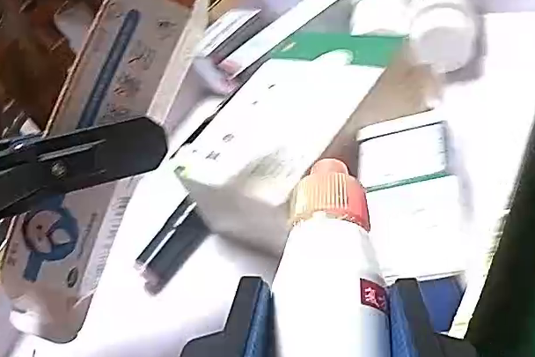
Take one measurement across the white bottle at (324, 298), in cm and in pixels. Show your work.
Actual size ≈ 2.4 cm
Edges: (273, 299), (386, 298)
Apparent size = √((386 - 273)² + (299 - 298)²) = 113 px
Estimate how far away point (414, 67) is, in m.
0.235
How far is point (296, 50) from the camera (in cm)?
25.7
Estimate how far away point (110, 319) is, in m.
0.236
